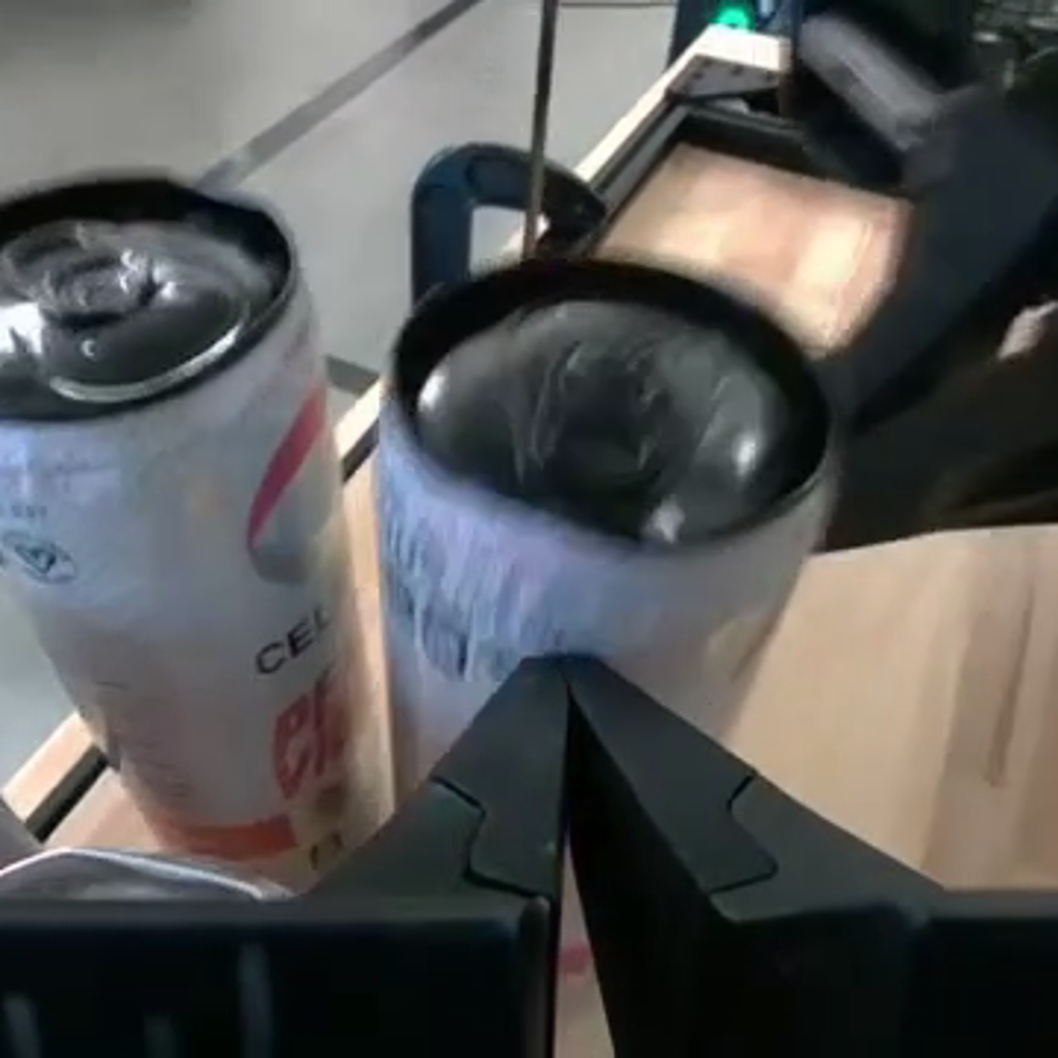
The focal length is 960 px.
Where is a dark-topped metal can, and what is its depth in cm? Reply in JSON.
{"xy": [98, 336], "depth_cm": 11.7}
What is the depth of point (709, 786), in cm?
7.3
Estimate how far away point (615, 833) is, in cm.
8.0
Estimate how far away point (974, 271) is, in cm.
15.1
